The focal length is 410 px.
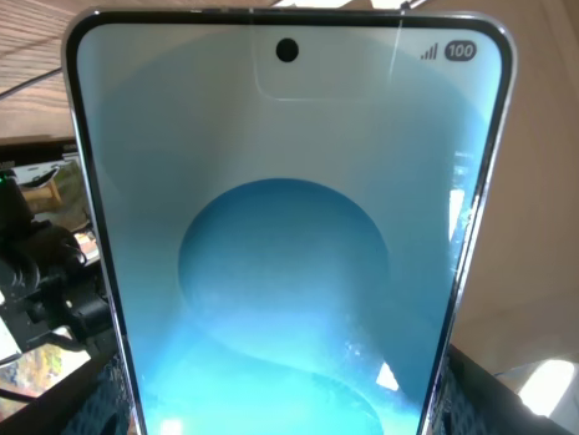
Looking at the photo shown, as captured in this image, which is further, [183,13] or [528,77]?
[528,77]

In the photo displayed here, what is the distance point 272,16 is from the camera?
0.061 metres

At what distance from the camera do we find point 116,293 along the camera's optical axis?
7.8cm

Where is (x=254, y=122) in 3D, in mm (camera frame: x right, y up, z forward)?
(-6, 16, 66)

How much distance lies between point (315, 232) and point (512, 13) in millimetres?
849

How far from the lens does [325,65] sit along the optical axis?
0.209 ft

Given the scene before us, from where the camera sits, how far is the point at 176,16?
0.198 ft

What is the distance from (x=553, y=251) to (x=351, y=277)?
0.908m

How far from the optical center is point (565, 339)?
33.98 inches

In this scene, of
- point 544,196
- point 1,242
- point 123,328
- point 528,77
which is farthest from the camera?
point 544,196

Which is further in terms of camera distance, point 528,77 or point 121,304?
point 528,77

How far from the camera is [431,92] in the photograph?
6.5 cm

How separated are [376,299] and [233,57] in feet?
0.168

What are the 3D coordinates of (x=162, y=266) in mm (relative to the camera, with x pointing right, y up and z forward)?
(-24, -9, 76)

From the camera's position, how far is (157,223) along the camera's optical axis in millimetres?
73

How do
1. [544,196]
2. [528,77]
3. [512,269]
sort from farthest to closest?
[512,269] > [544,196] > [528,77]

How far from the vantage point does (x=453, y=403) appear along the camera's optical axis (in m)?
0.075

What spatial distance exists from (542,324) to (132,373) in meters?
0.991

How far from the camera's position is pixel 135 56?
0.063m

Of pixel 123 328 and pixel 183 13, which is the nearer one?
pixel 183 13

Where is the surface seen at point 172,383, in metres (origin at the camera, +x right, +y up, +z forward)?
(-0.025, -0.036, 0.086)

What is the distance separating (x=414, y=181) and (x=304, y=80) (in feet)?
0.084
